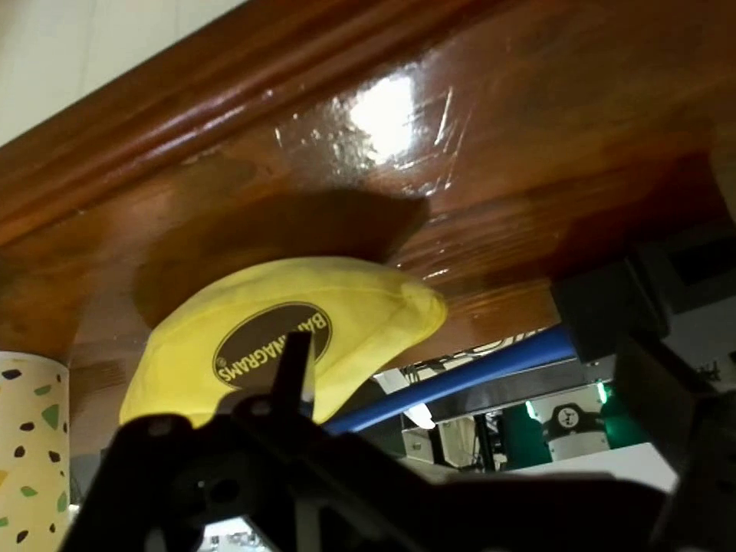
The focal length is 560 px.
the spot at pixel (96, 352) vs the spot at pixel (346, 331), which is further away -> the spot at pixel (96, 352)
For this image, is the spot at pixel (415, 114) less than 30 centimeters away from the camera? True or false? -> true
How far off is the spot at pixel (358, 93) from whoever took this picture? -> 16.2 centimeters
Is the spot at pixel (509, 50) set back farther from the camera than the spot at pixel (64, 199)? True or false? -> false
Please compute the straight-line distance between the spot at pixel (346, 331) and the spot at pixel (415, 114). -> 8.9 centimeters
